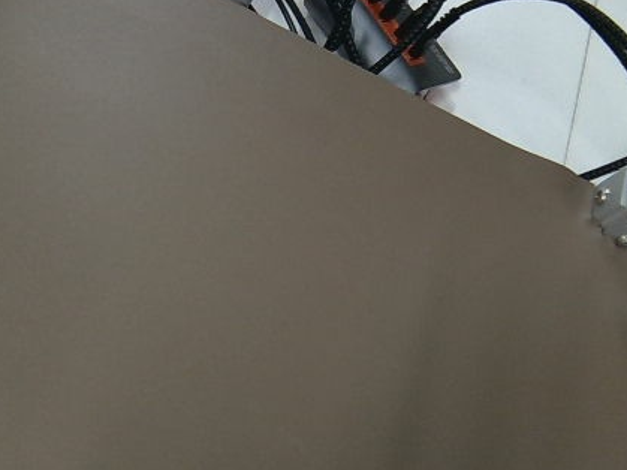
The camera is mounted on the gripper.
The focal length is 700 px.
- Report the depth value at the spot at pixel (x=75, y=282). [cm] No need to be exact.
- 27 centimetres.
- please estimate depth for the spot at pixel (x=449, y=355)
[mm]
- 307 millimetres.
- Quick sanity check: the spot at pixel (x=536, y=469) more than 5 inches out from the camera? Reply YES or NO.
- YES.
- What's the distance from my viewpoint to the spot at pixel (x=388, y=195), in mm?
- 330 millimetres.
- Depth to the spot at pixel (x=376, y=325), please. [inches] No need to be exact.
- 12 inches.
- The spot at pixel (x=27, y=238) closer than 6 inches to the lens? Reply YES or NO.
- NO.
